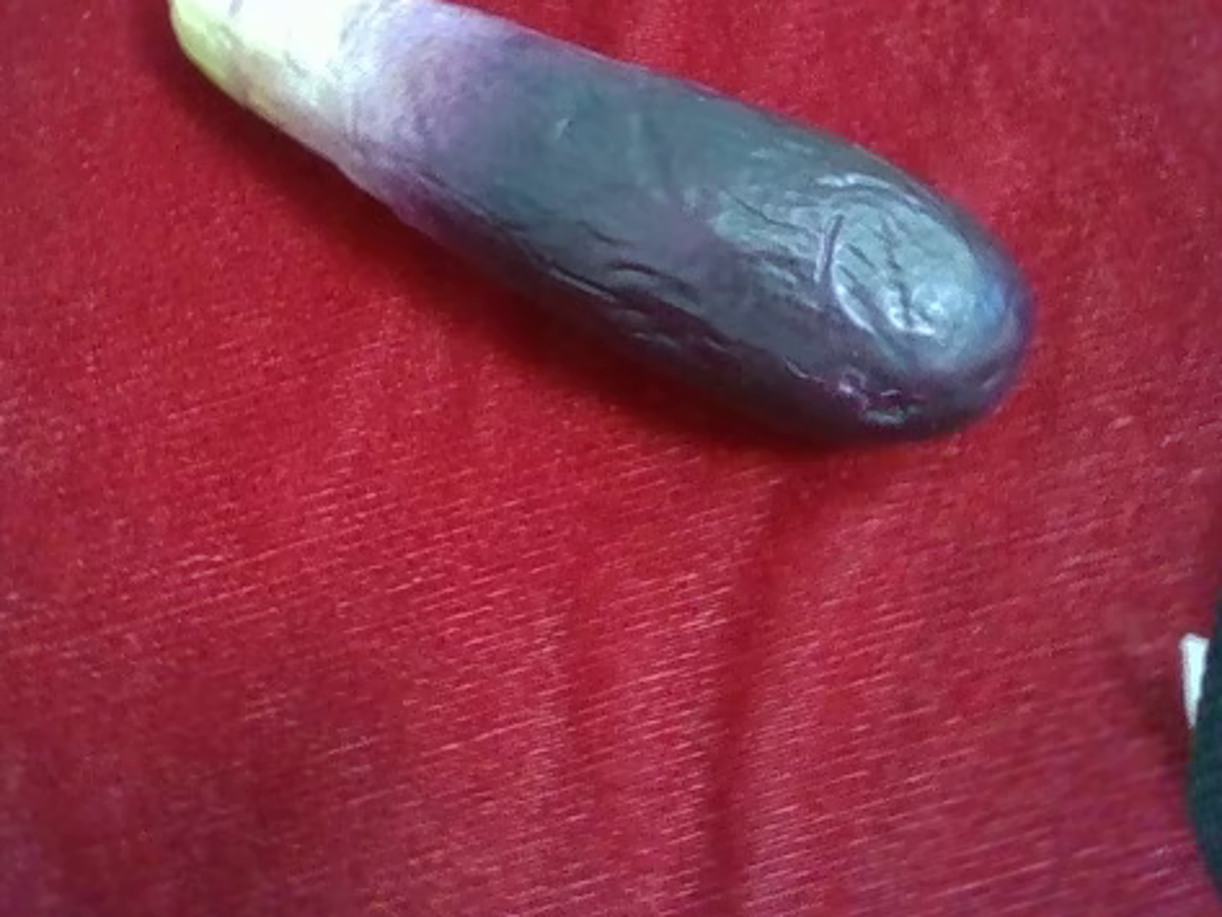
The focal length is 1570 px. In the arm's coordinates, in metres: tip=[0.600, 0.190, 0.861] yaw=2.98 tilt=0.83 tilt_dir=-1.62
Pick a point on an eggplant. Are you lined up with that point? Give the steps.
Eggplant: at (766, 259)
Going straight down, the gripper lands at: (633, 868)
Error right in the image ≈ 0.025 m
Error up in the image ≈ 0.076 m
Image right, in the arm's axes = (cos(yaw), sin(yaw)) = (cos(2.98), sin(2.98)) = (-0.987, 0.161)
Image up, in the arm's axes = (-sin(yaw), cos(yaw)) = (-0.161, -0.987)
Move = error right × image right + error up × image up = 0.025 × (-0.987, 0.161) + 0.076 × (-0.161, -0.987) = (-0.037, -0.071) m
Goal = tip + move = (0.600, 0.190) + (-0.037, -0.071) = (0.563, 0.119) m
Distance to move = √((-0.037)² + (-0.071)²) = 0.080 m
Lined up (within 0.02 m)? 0.080 ≥ 0.02, so no
